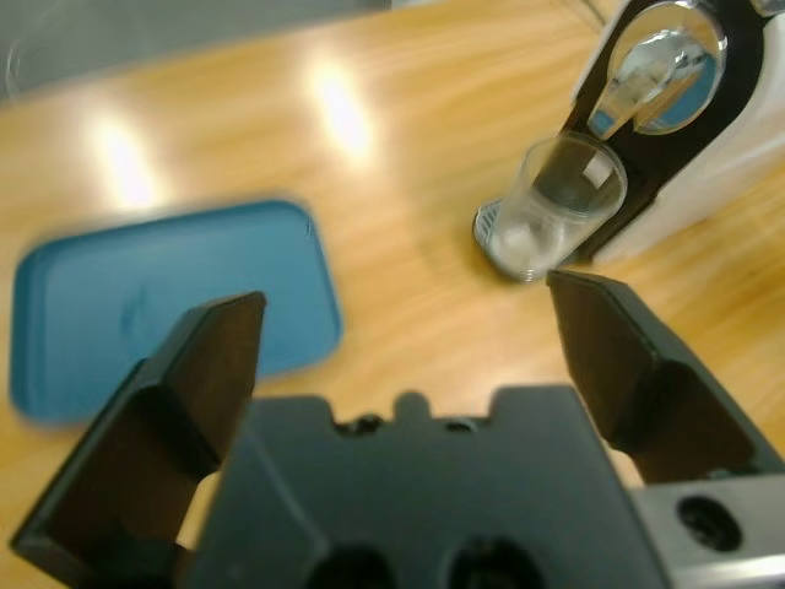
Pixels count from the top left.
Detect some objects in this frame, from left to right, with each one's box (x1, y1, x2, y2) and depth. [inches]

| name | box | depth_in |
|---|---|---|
| blue tray | [11, 200, 342, 425] | 11.3 |
| clear glass cup | [483, 133, 627, 281] | 11.5 |

